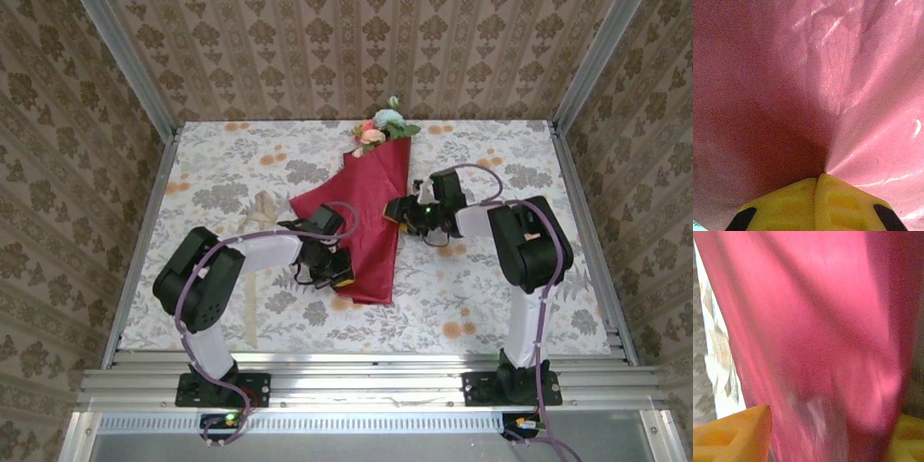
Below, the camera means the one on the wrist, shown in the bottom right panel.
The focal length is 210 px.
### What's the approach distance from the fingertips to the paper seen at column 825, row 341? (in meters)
0.026 meters

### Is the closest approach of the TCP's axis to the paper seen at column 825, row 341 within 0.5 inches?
no

